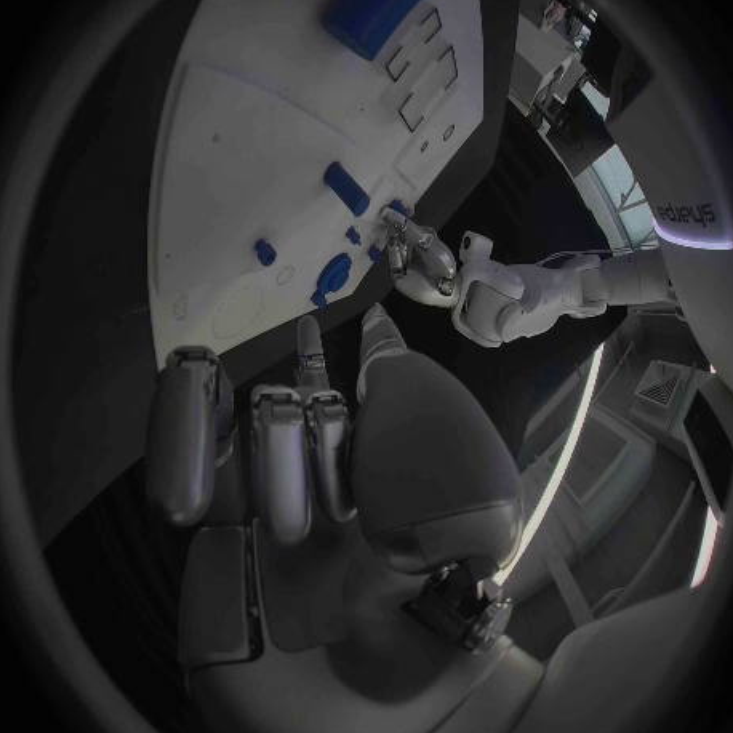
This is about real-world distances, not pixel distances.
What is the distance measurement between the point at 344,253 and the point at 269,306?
126 mm

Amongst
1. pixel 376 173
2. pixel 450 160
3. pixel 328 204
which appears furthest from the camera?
pixel 450 160

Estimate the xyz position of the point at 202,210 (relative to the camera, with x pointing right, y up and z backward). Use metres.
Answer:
(-0.089, 0.068, -0.084)

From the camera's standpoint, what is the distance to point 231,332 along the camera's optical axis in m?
0.210

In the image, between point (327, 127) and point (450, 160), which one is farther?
point (450, 160)

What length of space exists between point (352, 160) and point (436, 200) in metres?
0.369

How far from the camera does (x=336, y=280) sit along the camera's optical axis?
30.7 cm

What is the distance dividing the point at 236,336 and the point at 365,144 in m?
0.215

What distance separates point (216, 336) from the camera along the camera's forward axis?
193mm

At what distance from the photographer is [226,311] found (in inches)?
7.12

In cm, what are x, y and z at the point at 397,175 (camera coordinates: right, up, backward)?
(4.0, 19.5, -23.1)

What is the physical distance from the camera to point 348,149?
0.441 feet

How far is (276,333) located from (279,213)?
21.5 cm

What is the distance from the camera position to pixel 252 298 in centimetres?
20.2

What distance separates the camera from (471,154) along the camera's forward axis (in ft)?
1.109

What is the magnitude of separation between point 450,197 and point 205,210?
0.585 meters

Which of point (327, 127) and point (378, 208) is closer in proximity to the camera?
point (327, 127)

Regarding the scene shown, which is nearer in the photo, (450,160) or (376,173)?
(376,173)

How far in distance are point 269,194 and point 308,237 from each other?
0.069 meters

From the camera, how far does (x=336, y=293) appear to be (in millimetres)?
400

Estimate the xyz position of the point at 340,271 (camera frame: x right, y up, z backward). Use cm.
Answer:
(-3.8, 11.1, -30.1)

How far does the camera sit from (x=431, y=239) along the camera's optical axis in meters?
0.262

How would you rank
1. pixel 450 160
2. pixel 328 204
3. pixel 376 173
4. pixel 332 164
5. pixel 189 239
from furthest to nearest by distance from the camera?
1. pixel 450 160
2. pixel 376 173
3. pixel 328 204
4. pixel 332 164
5. pixel 189 239
